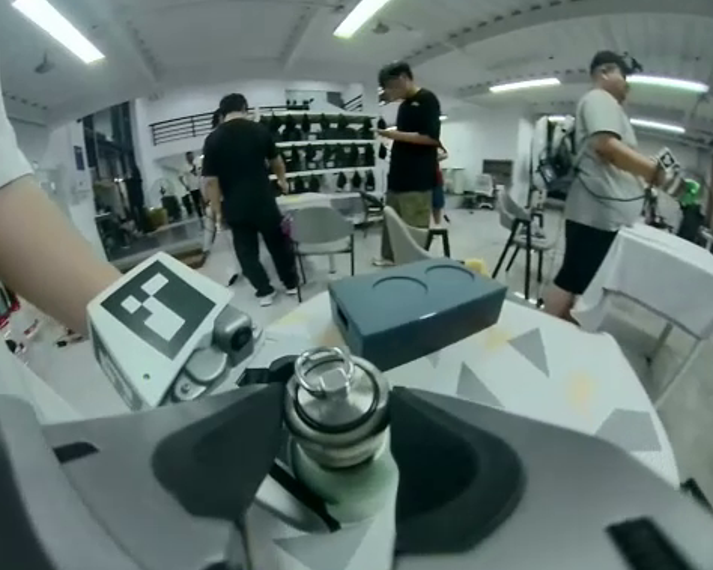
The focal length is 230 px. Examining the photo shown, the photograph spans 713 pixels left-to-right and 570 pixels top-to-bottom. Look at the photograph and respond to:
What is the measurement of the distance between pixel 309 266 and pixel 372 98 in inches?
133.98

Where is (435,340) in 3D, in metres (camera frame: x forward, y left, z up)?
(0.293, -0.106, -0.075)

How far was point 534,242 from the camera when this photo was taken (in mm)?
1523

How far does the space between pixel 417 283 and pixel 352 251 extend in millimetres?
1400

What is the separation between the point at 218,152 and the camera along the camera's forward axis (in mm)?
1233

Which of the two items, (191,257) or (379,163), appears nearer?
(191,257)

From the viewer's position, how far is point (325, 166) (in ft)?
10.046

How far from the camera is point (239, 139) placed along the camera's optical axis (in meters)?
1.243

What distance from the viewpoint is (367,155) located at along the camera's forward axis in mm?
3256

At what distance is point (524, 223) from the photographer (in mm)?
1448

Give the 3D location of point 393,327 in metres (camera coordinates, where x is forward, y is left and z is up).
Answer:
(0.253, -0.042, -0.048)

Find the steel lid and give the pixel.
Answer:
(334,408)

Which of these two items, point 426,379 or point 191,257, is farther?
point 191,257

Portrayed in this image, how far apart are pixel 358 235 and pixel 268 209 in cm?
198.5

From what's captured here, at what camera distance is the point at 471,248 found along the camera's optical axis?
2783 millimetres

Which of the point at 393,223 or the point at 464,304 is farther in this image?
the point at 393,223

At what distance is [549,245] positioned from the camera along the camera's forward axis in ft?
4.884

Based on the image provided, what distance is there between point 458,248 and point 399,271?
108.26 inches
